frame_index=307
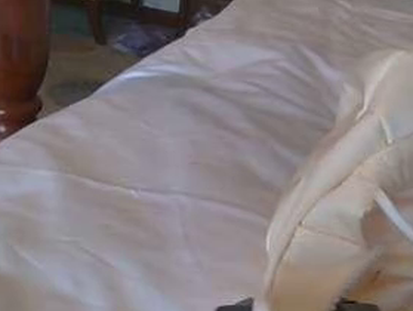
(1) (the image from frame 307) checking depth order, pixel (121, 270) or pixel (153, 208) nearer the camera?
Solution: Pixel (121, 270).
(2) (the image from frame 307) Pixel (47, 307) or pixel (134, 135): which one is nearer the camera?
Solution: Pixel (47, 307).
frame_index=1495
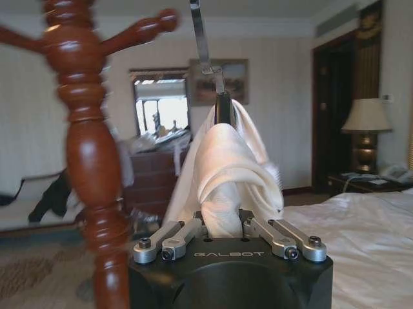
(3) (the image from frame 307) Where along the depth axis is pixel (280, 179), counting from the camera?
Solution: 40.0 centimeters.
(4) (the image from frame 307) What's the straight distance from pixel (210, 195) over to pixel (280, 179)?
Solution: 6.1 centimeters.
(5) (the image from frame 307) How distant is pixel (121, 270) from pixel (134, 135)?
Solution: 16.3 centimeters.
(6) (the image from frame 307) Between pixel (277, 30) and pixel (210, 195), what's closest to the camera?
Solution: Pixel (210, 195).
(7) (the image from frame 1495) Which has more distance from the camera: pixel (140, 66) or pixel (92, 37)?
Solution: Pixel (140, 66).
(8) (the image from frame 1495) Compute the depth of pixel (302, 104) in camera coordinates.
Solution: 372.6 centimeters.
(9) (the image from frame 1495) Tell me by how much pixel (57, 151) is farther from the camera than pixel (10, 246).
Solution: 49.5 centimeters.
